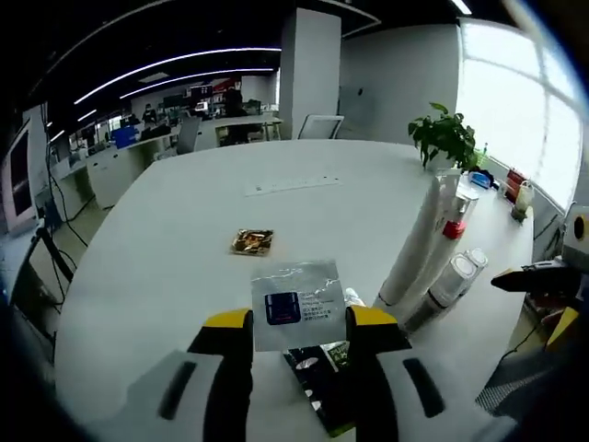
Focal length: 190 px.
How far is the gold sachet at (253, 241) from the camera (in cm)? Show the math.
Actual size ≈ 6.5 cm
Edge pixels: (234, 240), (271, 243)
Apparent size = √((271 - 234)² + (243 - 240)²) = 37 px
Distance = focal length × actual size / apparent size = 190 × 6.5 / 37 = 33.4 cm
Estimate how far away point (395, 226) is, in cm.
37.4
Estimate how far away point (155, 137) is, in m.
1.671
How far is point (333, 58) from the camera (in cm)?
211.5
